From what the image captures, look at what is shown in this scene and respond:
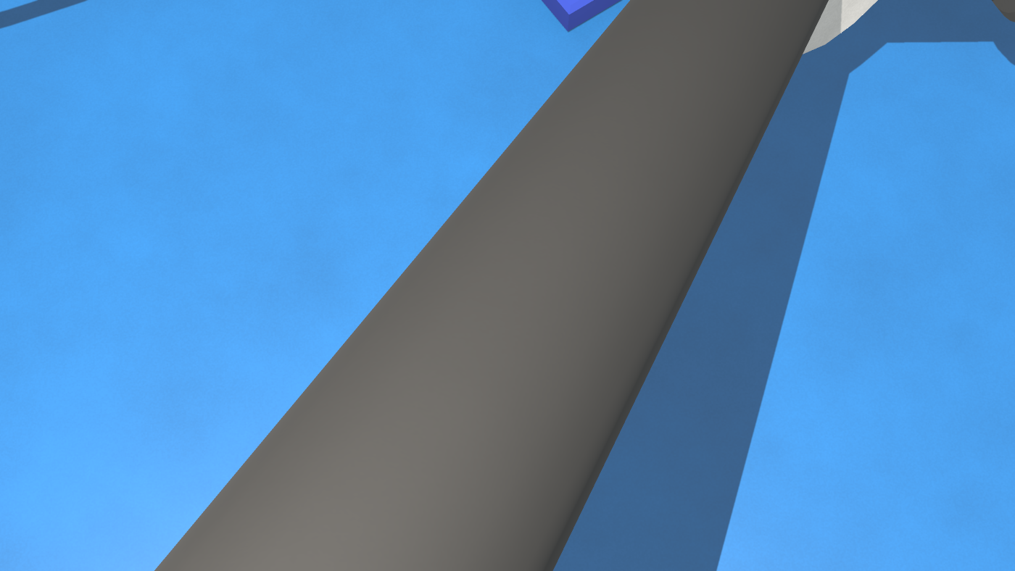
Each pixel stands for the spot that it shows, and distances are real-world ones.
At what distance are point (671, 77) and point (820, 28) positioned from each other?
0.593 feet

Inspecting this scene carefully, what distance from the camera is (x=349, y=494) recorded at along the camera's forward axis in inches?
6.94

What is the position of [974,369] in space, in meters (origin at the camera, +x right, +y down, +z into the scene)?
(0.158, 0.028, 0.513)

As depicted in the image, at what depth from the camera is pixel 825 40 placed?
1.545 ft

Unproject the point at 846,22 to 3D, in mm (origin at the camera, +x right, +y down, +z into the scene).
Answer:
(105, -82, 471)

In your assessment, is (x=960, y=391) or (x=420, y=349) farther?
(x=960, y=391)

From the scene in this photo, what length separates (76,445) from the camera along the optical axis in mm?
499

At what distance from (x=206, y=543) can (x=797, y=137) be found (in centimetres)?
41.1

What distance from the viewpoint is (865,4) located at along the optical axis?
47.0cm

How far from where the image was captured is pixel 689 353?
1.688 ft

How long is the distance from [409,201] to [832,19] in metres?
0.162

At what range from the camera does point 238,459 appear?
49.8cm

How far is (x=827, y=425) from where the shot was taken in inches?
19.87

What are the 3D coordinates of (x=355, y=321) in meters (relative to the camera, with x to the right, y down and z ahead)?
(-0.052, 0.012, 0.518)

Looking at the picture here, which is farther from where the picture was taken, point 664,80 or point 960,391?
point 960,391

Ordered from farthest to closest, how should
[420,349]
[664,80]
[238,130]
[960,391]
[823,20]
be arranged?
1. [238,130]
2. [960,391]
3. [823,20]
4. [664,80]
5. [420,349]

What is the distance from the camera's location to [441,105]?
55.2 cm

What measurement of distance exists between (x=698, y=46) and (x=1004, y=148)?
277 millimetres

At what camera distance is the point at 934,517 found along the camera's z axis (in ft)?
1.616

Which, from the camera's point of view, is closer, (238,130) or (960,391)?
(960,391)

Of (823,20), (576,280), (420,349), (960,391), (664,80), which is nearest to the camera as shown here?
(420,349)

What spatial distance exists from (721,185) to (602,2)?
0.289 m

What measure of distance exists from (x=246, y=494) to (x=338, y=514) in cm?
1.3
